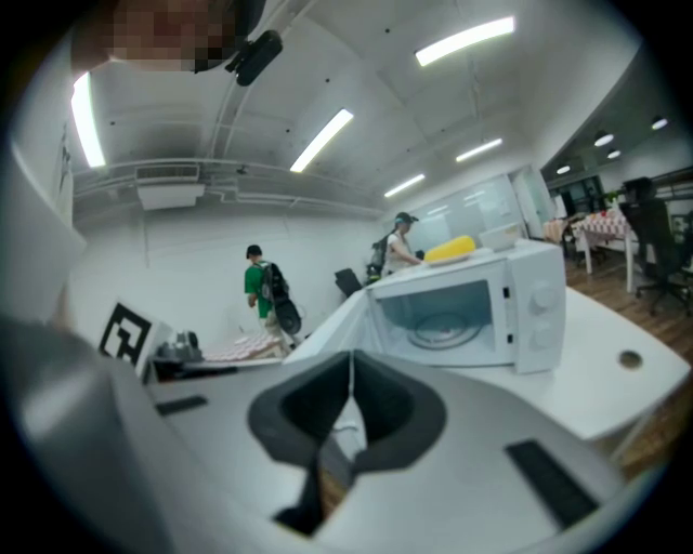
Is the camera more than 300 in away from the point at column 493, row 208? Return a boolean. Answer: false
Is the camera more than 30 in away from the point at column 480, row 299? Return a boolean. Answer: false
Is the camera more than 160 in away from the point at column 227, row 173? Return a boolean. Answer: false
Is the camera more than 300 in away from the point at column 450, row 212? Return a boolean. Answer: false
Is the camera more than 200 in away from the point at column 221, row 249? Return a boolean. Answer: false
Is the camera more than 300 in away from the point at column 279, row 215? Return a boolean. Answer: false
